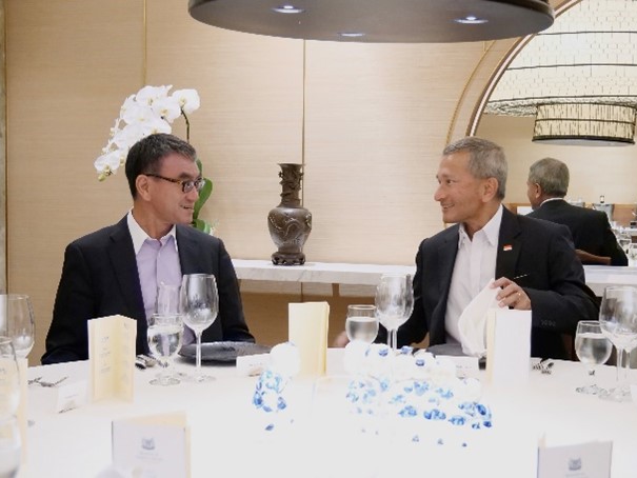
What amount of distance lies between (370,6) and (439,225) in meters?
2.44

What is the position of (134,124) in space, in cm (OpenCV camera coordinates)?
(-77, -48, 379)

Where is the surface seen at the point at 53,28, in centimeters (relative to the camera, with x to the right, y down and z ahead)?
(-137, -108, 470)

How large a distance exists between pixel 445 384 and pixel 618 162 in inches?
151

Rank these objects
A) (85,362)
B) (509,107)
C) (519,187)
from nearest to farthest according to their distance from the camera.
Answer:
(85,362) → (509,107) → (519,187)

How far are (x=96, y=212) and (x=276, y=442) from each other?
326 centimetres

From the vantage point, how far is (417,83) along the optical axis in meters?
4.28

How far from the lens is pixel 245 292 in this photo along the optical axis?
4549 mm

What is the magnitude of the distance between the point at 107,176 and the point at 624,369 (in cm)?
270

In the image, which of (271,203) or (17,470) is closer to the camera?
(17,470)

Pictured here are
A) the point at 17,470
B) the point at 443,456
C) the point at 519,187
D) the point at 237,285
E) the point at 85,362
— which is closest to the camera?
the point at 17,470

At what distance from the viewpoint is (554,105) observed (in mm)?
4218

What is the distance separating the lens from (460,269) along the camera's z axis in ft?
10.6

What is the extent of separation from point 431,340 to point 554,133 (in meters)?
1.61

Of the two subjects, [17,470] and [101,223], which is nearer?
[17,470]

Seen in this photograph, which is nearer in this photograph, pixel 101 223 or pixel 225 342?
pixel 225 342

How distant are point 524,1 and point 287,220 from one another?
2.42m

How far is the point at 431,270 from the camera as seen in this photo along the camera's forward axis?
10.7 feet

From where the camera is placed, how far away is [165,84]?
4575 millimetres

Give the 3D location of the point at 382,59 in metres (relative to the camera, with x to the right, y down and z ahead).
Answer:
(0.31, -0.85, 4.31)

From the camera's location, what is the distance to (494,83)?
411cm

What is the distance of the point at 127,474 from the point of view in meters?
1.34

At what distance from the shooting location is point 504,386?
2.18 metres
